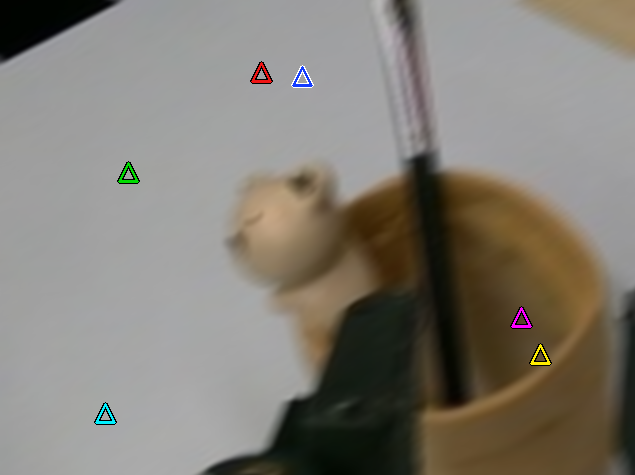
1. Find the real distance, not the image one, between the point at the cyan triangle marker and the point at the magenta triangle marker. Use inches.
That's roughly 6.1 inches.
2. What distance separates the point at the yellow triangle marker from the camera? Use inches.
8.7 inches or so.
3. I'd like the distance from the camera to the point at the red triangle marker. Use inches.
16.7 inches, roughly.
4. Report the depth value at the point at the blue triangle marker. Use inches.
16.1 inches, roughly.
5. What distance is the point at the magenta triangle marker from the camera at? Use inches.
Estimated at 8.7 inches.
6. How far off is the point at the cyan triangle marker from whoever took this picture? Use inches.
About 11.6 inches from the camera.
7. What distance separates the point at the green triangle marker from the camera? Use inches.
About 15.6 inches from the camera.
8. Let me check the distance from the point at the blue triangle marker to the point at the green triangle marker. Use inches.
Approximately 3.7 inches.
